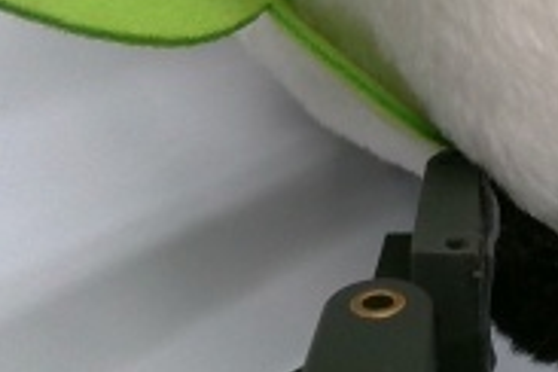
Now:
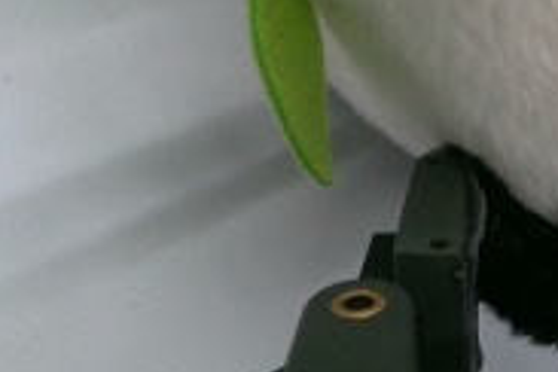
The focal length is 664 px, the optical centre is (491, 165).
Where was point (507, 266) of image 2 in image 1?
on the gripper
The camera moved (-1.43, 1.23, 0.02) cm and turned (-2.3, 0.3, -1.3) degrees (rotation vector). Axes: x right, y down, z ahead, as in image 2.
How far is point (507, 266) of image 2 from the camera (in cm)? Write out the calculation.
In image 1: it moves with the camera, so can't triangulate
Depth ≈ 9.4 cm
